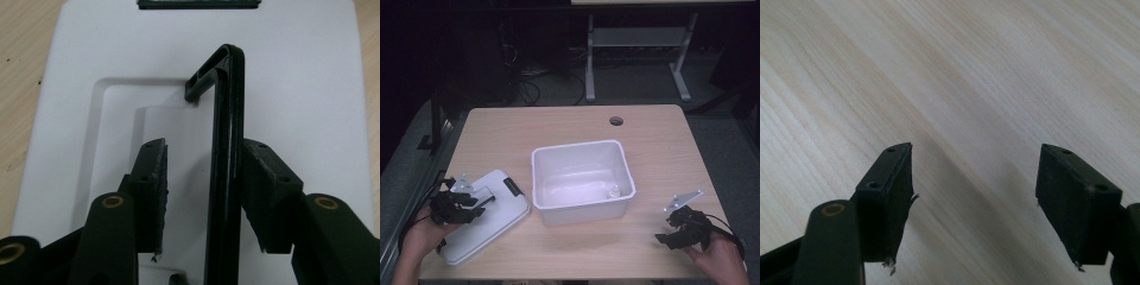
The Euclidean distance from the white lid @ (x=297, y=71) to the spot at (x=179, y=253) measures 4 inches.
When the spot at (x=349, y=183) and the spot at (x=139, y=13) are compared by camera distance, the farther is the spot at (x=139, y=13).
Of the spot at (x=91, y=56) and the spot at (x=324, y=159), the camera is farther from the spot at (x=91, y=56).
The spot at (x=322, y=55) appears at a camera distance of 5 inches.
The picture puts the white lid @ (x=297, y=71) at a depth of 5 inches.
The picture puts the spot at (x=198, y=118) at a depth of 5 inches.
The distance separating the spot at (x=349, y=183) and the spot at (x=322, y=55) is roughly 3 inches.
The actual distance between the spot at (x=198, y=118) and the spot at (x=91, y=56) is close to 3 inches.
